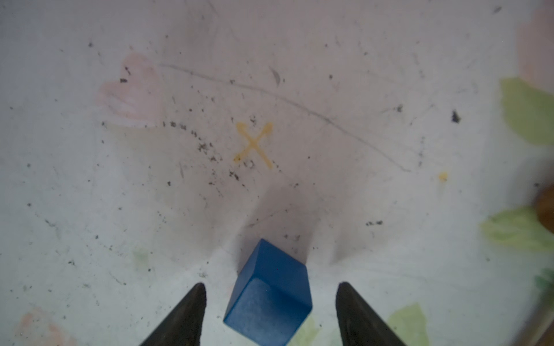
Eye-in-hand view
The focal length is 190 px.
whats the distance gripper tips -> the dark blue cube at x=270, y=303
In centimeters, please.
Answer:
0.9
